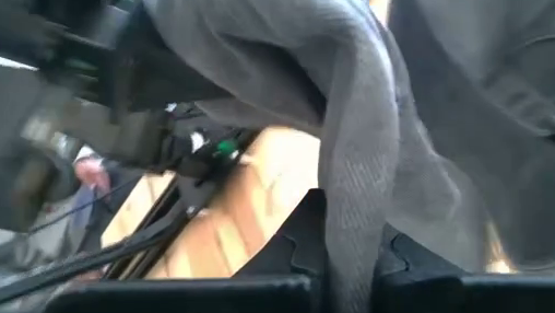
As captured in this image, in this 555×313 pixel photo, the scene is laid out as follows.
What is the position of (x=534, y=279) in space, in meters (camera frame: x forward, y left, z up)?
(0.035, -0.027, -0.013)

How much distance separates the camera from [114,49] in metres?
0.139

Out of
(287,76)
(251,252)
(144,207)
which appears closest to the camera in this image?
(287,76)

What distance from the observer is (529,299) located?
0.113 feet

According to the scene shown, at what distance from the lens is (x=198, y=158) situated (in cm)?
47.3

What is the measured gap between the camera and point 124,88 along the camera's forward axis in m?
0.160

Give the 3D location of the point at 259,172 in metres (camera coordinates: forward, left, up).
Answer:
(0.458, 0.022, -0.020)

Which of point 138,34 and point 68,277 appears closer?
point 138,34

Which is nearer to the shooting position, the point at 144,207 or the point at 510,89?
the point at 510,89

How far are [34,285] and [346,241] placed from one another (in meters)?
0.580

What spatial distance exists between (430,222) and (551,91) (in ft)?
0.360

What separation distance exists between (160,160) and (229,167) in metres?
0.095

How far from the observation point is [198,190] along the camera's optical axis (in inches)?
19.89

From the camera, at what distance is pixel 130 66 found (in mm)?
153

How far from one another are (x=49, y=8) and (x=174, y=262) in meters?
0.468

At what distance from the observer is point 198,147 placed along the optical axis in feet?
1.551

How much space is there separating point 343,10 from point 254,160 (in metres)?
0.393

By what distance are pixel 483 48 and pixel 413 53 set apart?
40 millimetres

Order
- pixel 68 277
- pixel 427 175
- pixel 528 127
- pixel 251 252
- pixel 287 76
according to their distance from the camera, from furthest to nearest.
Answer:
pixel 68 277
pixel 251 252
pixel 528 127
pixel 427 175
pixel 287 76

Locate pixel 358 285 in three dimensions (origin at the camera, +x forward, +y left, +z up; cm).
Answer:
(6.6, -1.5, -2.4)

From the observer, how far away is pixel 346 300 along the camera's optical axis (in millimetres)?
67

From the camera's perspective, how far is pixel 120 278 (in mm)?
621

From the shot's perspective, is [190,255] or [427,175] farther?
[190,255]
